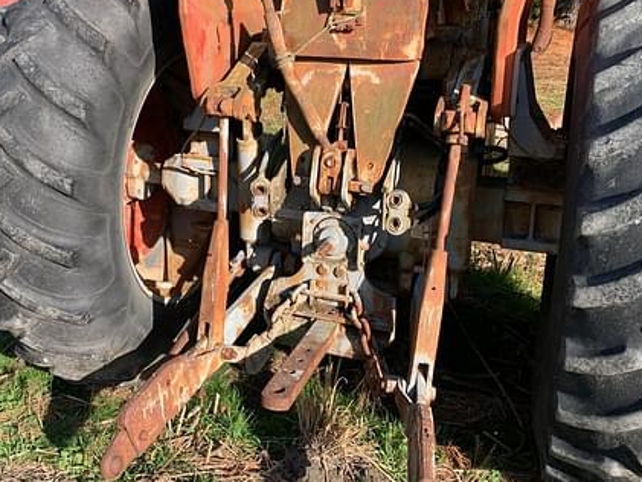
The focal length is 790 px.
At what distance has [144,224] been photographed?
3.36 m

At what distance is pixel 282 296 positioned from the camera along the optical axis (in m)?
2.66

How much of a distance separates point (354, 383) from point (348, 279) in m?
0.76

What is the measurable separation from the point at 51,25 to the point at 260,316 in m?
1.27

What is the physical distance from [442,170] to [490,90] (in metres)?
0.31

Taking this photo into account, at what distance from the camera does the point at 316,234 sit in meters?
2.65

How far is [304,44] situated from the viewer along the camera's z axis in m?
2.55

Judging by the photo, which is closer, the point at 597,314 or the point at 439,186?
the point at 597,314

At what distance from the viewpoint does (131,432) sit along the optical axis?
2082mm

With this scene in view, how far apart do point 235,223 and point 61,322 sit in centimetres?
88

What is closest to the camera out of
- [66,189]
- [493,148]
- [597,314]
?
[597,314]

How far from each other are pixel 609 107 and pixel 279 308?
3.93ft

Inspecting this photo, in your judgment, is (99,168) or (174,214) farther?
(174,214)

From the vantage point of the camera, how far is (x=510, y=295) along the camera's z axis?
4160mm

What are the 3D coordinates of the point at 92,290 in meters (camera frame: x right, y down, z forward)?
(-0.78, 0.17, 2.66)

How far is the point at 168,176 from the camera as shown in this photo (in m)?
2.88

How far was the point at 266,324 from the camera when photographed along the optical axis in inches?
107

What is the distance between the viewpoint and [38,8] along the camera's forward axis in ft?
8.31

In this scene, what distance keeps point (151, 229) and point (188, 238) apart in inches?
6.6

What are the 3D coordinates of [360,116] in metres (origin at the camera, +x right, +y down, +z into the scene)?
(0.13, -0.40, 2.56)

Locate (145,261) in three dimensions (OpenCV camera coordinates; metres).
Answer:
(-0.76, 0.09, 3.38)

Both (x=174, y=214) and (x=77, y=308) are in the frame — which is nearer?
(x=77, y=308)

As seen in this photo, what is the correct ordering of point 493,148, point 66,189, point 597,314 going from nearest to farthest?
1. point 597,314
2. point 66,189
3. point 493,148
